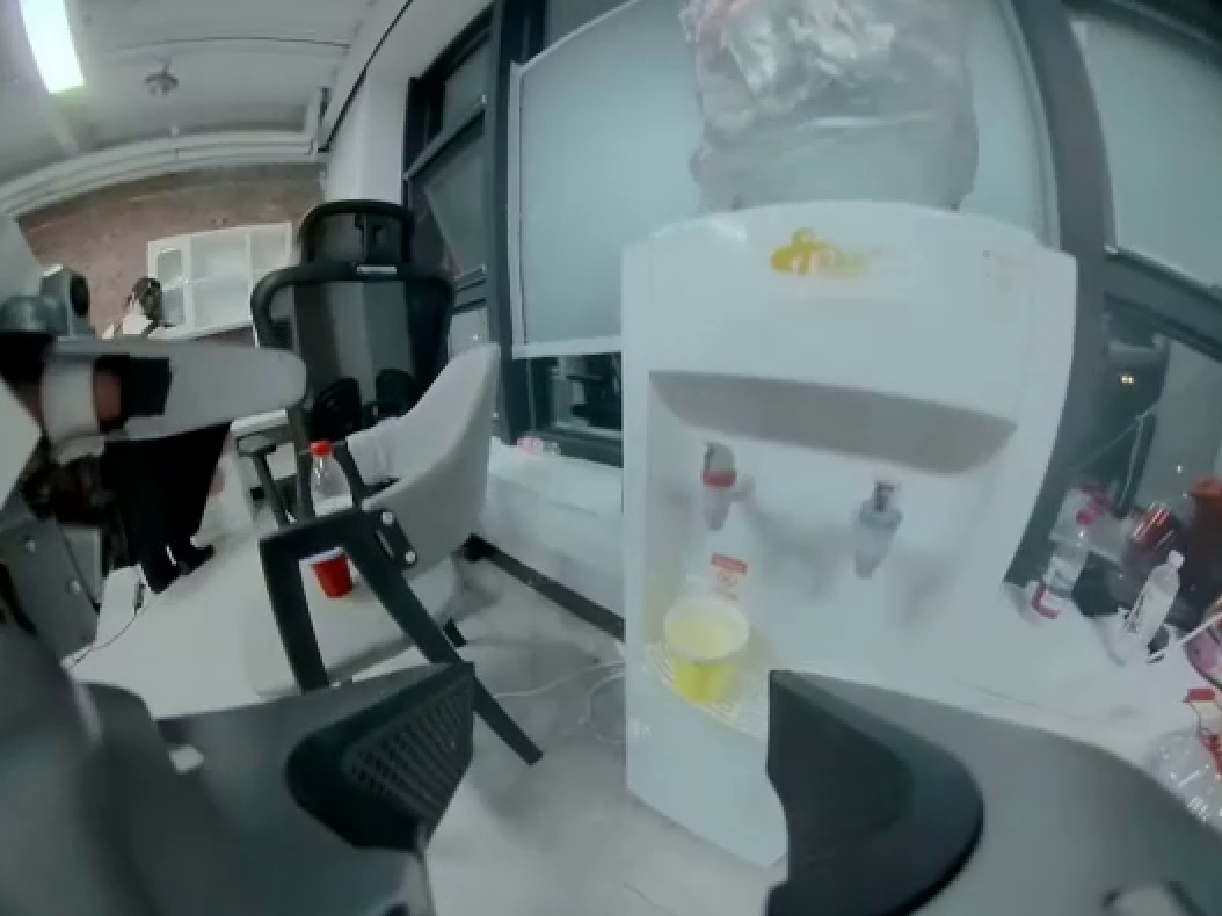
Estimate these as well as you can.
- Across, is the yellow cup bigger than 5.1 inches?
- Nope
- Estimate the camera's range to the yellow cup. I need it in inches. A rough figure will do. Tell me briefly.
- It's roughly 12 inches from the lens.
